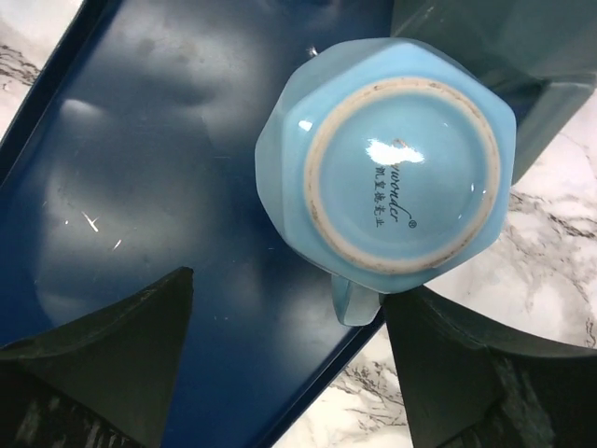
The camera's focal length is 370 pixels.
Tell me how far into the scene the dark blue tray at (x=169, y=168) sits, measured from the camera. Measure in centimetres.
19.5cm or so.
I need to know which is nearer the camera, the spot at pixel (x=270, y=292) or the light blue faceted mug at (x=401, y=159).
The light blue faceted mug at (x=401, y=159).
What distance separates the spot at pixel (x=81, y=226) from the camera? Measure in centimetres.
20.1cm.
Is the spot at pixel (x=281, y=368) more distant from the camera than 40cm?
Nope
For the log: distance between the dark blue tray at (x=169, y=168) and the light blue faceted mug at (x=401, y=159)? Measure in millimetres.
I'd say 145mm.
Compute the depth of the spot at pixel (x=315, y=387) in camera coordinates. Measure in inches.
Close to 8.9in.
